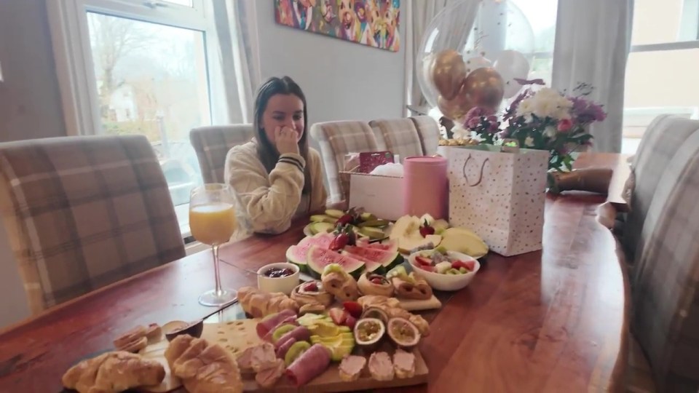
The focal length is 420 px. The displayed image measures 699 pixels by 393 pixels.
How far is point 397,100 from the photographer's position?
13.7ft

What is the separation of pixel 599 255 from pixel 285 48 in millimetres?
2233

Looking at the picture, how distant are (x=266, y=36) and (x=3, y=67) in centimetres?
136

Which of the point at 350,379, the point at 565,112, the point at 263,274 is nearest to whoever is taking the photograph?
the point at 350,379

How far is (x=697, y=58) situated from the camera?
12.0ft

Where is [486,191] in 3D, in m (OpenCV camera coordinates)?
(0.30, -0.01, 0.93)

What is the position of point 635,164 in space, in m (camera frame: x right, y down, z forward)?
(1.25, -0.14, 1.85)

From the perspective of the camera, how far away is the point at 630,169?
1.95 metres

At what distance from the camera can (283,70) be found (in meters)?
2.66

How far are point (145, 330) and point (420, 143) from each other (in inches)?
90.4

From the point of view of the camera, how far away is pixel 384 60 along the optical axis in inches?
149

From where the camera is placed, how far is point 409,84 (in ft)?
13.9

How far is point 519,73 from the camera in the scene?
8.04ft

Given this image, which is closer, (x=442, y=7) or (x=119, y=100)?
(x=119, y=100)

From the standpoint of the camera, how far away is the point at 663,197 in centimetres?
118

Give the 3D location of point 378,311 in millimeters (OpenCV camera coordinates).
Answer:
(41, 163, 600)

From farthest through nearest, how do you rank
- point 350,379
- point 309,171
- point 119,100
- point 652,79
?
point 652,79, point 119,100, point 309,171, point 350,379

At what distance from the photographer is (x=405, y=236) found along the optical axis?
98 cm

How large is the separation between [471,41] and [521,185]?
3602 millimetres

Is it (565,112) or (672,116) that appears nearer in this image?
(565,112)

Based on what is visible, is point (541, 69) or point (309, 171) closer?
point (309, 171)

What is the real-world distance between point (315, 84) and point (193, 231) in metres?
2.28

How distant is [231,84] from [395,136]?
0.95 meters
